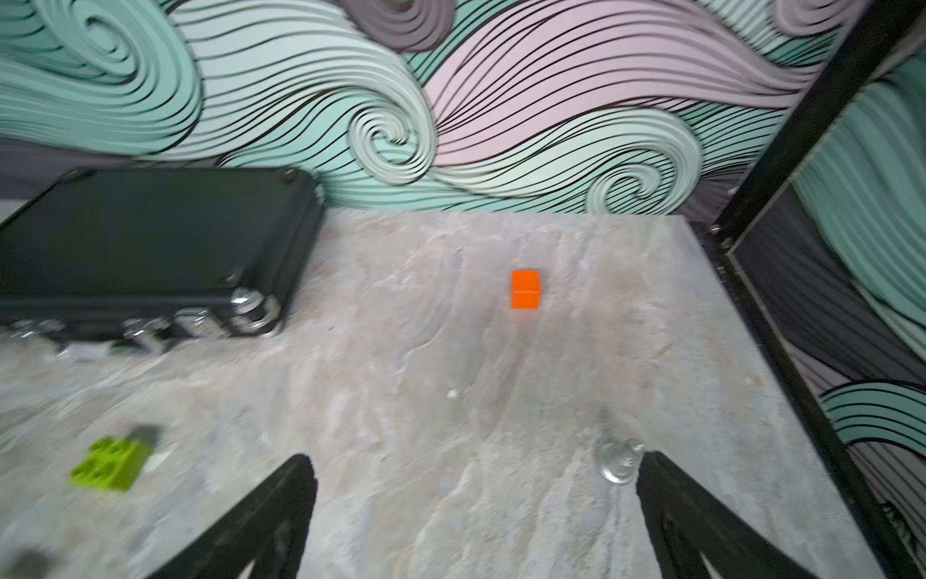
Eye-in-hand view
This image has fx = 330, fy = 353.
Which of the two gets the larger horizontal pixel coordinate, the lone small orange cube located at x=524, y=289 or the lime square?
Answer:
The lone small orange cube.
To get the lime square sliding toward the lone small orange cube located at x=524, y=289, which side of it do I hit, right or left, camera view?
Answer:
Left.
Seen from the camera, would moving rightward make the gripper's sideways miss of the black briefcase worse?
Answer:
Yes.
